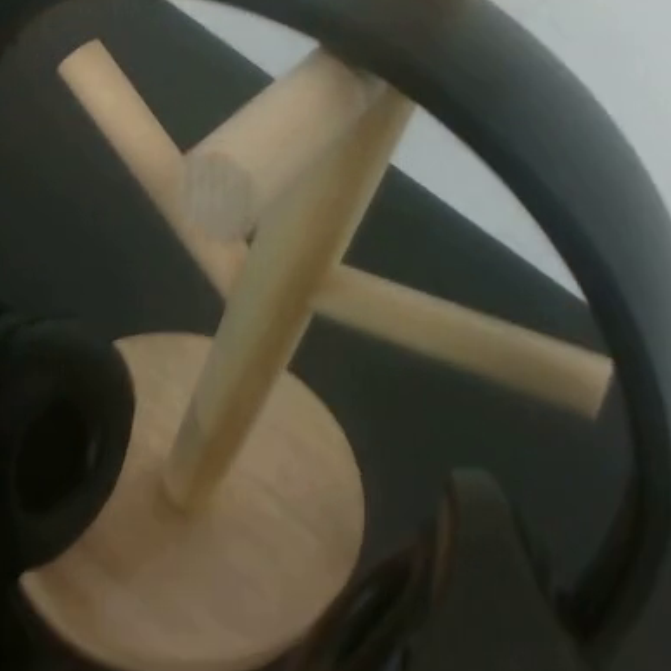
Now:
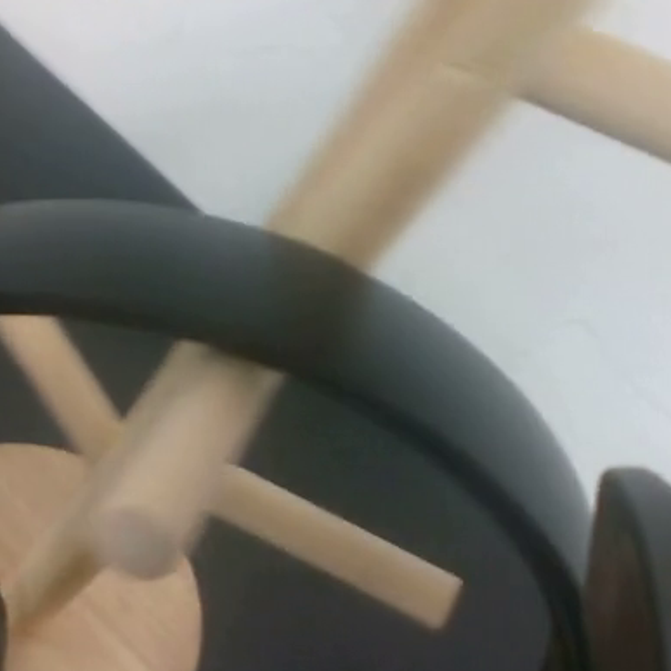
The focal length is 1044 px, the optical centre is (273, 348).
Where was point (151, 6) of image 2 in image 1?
out of view
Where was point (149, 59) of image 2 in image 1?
out of view
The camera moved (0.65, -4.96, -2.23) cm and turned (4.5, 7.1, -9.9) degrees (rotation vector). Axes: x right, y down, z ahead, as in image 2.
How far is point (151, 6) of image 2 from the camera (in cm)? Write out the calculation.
Match in image 1: out of view, so can't triangulate
Depth by eye ≈ 53.8 cm
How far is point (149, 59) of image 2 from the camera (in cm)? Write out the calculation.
Match in image 1: out of view, so can't triangulate
Depth by eye ≈ 55.1 cm
